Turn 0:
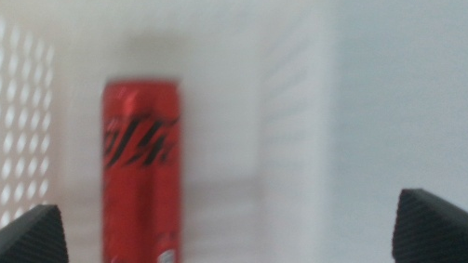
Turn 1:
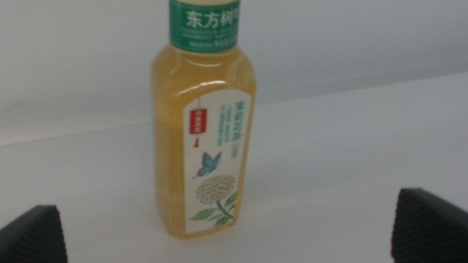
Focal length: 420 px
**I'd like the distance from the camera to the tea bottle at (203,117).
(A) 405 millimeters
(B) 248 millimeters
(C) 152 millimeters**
B

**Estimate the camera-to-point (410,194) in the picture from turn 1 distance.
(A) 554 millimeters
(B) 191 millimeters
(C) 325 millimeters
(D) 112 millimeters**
D

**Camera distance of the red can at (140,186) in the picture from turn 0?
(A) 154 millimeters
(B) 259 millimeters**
B

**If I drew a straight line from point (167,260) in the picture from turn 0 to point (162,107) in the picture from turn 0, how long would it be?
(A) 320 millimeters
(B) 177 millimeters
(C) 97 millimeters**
C

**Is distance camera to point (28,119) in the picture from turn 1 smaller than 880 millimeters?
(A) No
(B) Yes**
B

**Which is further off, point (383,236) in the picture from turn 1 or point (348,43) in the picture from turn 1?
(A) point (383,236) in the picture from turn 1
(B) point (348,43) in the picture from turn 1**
B

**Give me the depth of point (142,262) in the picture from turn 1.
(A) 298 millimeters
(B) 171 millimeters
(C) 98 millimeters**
A

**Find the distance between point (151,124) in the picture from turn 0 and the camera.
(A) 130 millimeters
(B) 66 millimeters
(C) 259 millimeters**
C

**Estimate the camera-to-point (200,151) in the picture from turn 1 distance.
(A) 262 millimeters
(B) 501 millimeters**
A

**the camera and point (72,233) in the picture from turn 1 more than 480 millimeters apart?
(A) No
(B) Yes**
A

